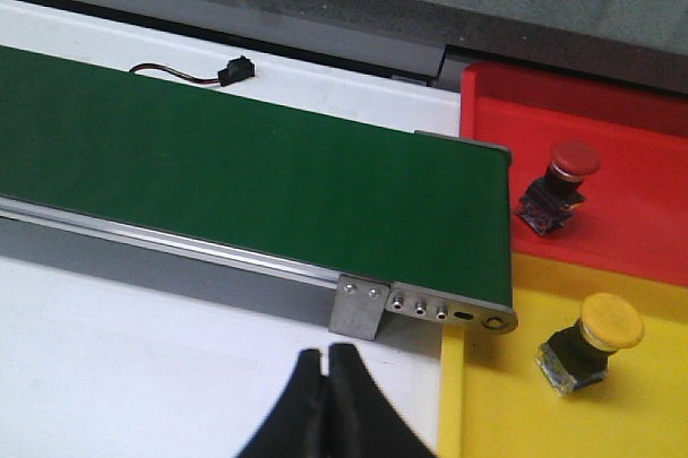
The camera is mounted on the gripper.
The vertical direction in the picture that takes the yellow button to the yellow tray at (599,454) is down.
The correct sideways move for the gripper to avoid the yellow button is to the left.
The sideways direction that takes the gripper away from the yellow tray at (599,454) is left.
